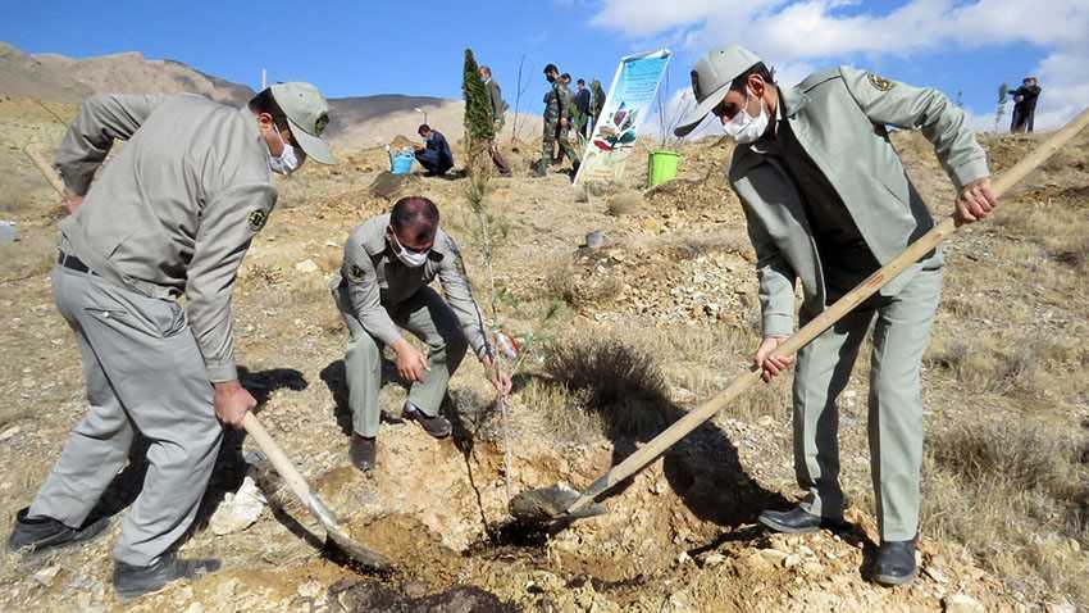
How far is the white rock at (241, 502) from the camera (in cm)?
307.2
